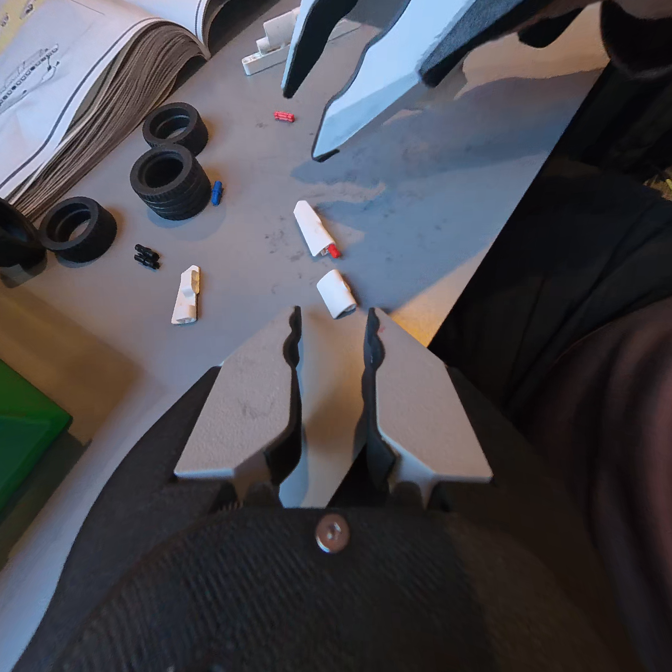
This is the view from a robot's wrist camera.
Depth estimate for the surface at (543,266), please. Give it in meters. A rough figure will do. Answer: Approximately 0.24 meters.
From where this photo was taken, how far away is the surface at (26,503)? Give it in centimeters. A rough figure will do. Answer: Approximately 14 centimeters.
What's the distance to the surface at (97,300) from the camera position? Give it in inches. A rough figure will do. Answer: Approximately 7 inches.
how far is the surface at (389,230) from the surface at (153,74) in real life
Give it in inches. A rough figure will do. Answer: Approximately 9 inches.
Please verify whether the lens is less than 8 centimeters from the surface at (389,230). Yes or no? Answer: No.
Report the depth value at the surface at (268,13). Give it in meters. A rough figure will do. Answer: Approximately 0.25 meters.
